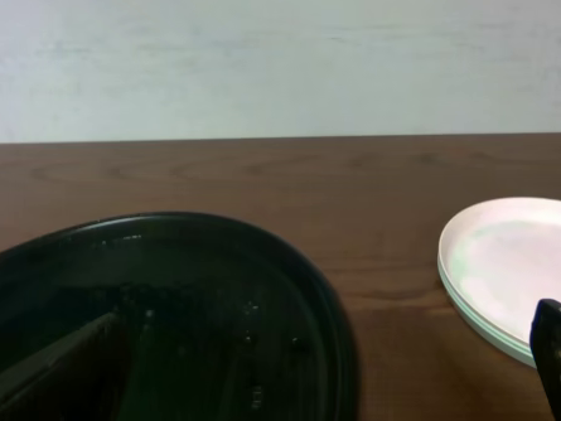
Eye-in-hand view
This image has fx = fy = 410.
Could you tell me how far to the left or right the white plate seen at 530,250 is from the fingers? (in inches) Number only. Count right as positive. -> 7.3
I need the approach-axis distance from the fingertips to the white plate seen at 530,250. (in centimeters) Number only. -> 23.5
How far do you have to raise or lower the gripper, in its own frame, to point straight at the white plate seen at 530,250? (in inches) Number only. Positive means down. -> 4.9
